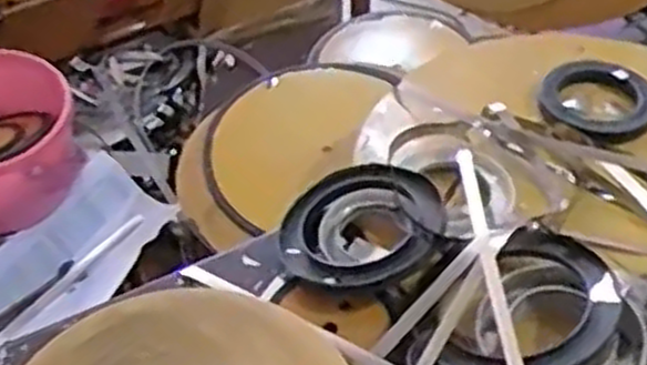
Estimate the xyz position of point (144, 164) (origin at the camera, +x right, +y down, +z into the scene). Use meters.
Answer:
(-0.248, -0.025, 1.192)

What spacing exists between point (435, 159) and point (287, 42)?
1.900 ft

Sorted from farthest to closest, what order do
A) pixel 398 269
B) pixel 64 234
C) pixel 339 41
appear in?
pixel 339 41
pixel 64 234
pixel 398 269

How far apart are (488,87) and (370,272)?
0.306 m

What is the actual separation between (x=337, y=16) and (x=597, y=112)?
56.9 cm

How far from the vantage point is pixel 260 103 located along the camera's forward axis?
1.042 meters

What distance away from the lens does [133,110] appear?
1.180 meters

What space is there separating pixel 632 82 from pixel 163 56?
640 mm

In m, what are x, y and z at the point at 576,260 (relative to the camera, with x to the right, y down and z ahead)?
(0.220, 0.067, 0.757)

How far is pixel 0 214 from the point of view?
0.996 meters

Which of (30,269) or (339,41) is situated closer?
(30,269)

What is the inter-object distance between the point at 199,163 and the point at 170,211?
15.8 centimetres

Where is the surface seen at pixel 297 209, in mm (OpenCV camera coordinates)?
(-25, 25, 824)

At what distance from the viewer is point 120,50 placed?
1.264 meters

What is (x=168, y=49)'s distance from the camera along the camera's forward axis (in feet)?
4.123

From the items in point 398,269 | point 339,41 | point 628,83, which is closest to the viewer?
point 398,269

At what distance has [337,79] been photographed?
1063 millimetres

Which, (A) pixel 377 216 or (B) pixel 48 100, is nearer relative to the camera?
(A) pixel 377 216

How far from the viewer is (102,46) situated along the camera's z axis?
1.256 meters

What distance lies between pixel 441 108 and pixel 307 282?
0.295 m

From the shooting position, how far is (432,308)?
715 mm

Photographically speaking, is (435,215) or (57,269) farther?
(57,269)

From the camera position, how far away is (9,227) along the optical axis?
101.6 centimetres
